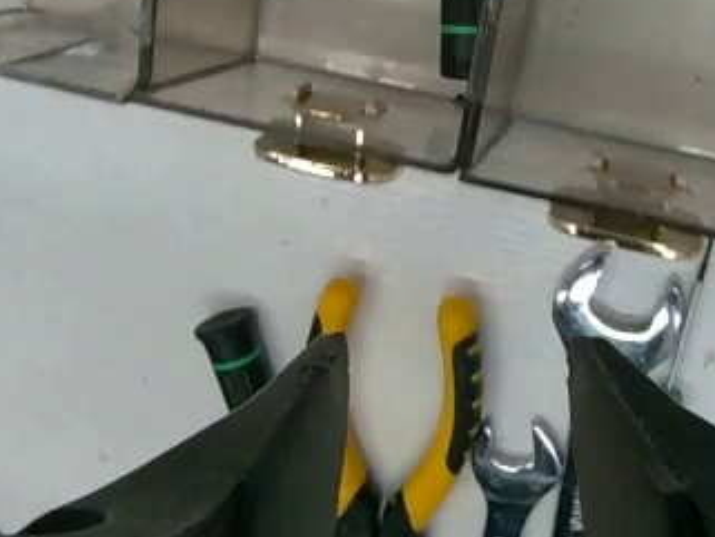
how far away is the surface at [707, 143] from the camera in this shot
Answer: 9.1 in
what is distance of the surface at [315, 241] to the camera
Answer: 11.1 in
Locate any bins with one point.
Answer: [678, 159]
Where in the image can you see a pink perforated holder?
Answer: not visible
